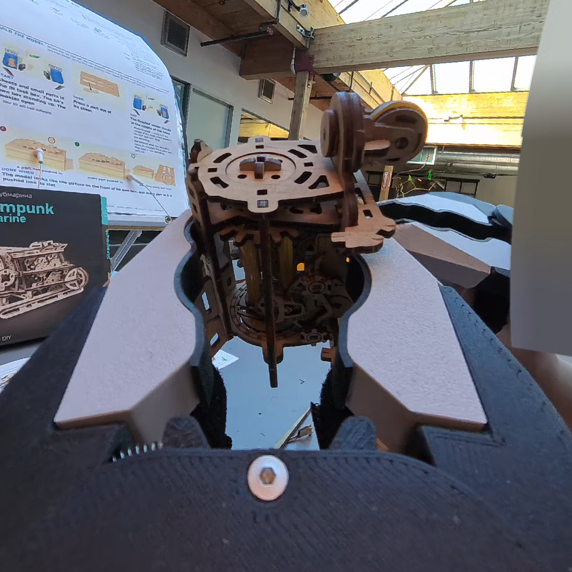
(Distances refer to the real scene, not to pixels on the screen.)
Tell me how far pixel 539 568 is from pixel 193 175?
11.3 cm

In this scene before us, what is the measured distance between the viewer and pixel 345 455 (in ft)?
0.188

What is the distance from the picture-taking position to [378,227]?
0.343ft

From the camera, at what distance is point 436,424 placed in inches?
2.59

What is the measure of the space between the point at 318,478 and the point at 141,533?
0.025m

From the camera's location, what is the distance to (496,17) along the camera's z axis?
3423 mm

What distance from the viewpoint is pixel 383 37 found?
4.060m

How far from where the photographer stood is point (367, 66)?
169.90 inches

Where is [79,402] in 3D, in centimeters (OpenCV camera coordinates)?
(-3.9, 2.1, 6.7)

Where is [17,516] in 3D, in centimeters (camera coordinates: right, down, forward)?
(-3.9, 3.3, 5.4)

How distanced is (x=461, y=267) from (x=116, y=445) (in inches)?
6.19

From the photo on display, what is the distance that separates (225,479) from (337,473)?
0.054 ft

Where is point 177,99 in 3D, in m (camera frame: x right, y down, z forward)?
(-0.211, -0.367, 0.611)

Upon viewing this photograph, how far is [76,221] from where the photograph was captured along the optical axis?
16.19 inches

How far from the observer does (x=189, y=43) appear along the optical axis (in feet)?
14.401

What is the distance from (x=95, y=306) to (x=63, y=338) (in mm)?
11

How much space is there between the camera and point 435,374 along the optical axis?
7.3cm
